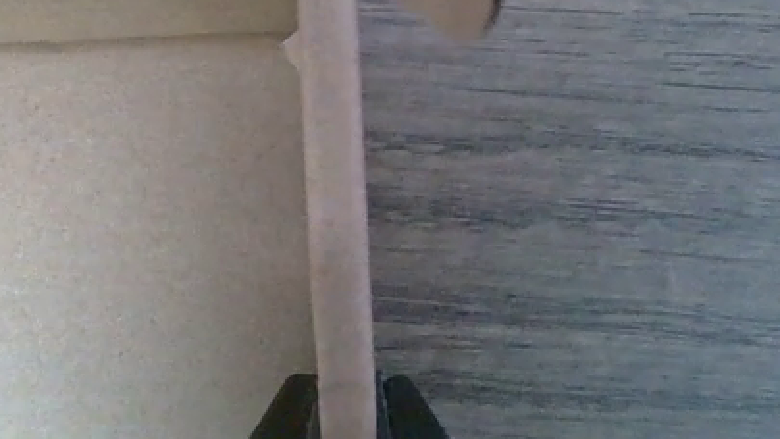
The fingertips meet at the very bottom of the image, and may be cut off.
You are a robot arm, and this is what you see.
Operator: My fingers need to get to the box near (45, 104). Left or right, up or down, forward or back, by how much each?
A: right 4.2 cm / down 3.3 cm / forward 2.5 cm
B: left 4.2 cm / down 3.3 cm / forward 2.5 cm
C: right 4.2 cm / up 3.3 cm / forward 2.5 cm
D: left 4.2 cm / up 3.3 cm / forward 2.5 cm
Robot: D
